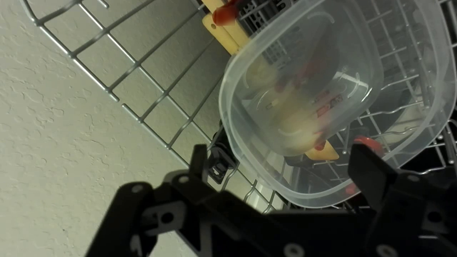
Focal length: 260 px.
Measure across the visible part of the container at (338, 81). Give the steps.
Real span ≈ 17.0 cm
Edges: (235, 154), (444, 24)
Span in pixels = √((444 - 235)² + (154 - 24)²) = 246 px
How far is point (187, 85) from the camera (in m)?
0.45
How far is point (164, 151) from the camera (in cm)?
41.6
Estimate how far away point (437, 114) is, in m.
0.21
